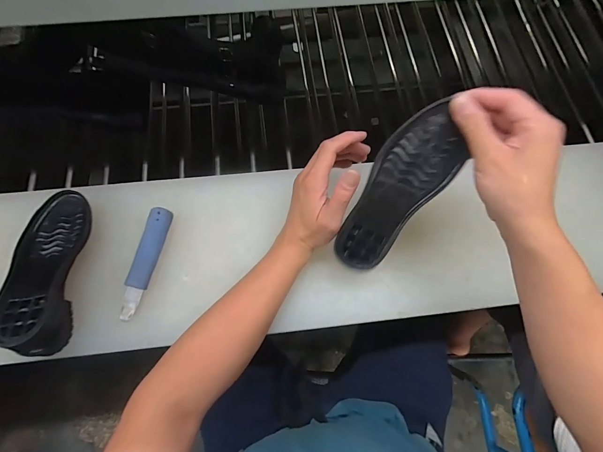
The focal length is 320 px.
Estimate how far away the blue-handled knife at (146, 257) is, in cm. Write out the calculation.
Opposite edges: (163, 207), (124, 320)
True size across the line of sight ~ 16.4 cm
Size in pixels = sqrt((163 - 124)**2 + (320 - 207)**2) = 120 px
Depth = focal length * true size / size in pixels = 320 * 16.4 / 120 = 43.7 cm
